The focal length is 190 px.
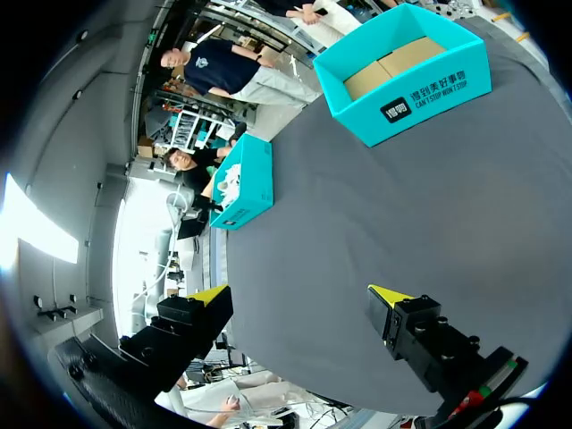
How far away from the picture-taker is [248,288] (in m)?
0.754

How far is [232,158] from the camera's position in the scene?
2.697 ft

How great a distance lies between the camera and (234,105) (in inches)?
115.23

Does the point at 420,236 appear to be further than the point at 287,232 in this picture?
No

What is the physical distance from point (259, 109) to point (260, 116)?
0.872 ft

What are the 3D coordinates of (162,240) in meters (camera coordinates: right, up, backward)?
(-0.610, -0.092, -0.665)

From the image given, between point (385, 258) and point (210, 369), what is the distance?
263.1cm

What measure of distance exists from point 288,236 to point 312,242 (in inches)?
4.27

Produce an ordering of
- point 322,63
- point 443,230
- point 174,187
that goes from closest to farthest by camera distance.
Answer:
1. point 443,230
2. point 322,63
3. point 174,187

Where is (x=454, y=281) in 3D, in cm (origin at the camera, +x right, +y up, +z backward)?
(26.9, -10.8, -23.1)

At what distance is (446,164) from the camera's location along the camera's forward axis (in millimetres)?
266

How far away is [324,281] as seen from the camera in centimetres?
45.4

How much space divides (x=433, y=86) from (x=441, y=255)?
312 millimetres

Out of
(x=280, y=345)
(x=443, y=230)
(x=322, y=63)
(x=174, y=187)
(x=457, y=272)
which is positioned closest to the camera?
(x=457, y=272)

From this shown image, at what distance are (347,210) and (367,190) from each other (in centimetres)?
6.9

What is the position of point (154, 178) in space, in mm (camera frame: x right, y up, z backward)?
(-3875, 1110, -3790)

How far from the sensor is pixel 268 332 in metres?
0.602

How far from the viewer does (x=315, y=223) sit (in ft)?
1.669

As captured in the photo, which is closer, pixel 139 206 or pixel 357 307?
pixel 357 307

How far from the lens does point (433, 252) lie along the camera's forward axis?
0.273 meters

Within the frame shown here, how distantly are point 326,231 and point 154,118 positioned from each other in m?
3.622

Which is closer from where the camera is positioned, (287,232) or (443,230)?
(443,230)

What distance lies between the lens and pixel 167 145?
3080mm
